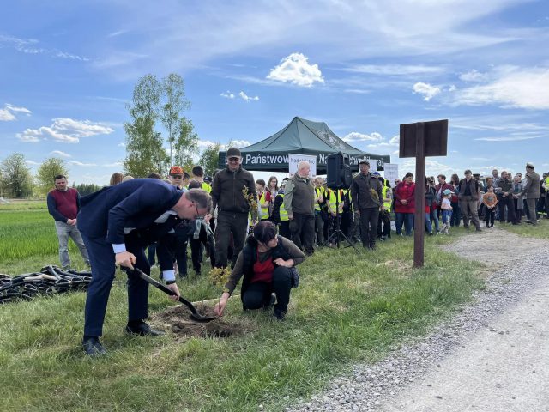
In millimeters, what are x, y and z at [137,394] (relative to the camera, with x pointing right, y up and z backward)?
(-958, -1319, -2896)

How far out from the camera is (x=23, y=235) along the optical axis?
13.5 m

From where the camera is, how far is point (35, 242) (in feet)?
37.5

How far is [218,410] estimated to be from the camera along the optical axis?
2.70 metres

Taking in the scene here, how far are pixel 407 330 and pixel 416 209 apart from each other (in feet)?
12.2

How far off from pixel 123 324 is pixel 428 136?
580 cm

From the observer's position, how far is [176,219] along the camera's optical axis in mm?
4047

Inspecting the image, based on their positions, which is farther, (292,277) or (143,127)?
(143,127)

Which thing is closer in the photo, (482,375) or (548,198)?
(482,375)

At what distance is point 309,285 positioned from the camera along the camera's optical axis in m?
6.08

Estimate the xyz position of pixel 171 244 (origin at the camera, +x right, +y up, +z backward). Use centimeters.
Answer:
(-109, -41, -441)

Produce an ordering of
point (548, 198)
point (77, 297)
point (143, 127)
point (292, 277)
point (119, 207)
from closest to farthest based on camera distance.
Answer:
point (119, 207) < point (292, 277) < point (77, 297) < point (548, 198) < point (143, 127)

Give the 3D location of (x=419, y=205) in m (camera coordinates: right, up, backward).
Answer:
(2.60, 0.01, -7.44)

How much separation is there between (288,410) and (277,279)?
185 centimetres

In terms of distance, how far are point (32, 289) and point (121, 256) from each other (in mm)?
3268

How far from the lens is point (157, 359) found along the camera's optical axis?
3521mm

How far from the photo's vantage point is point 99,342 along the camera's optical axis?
12.9 ft

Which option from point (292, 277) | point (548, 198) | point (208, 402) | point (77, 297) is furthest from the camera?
point (548, 198)

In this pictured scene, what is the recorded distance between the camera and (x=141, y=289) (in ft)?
14.1

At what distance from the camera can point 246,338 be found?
13.0 feet

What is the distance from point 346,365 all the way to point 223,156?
34.7 ft

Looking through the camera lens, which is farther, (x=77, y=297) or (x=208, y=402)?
(x=77, y=297)

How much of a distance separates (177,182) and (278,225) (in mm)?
3722
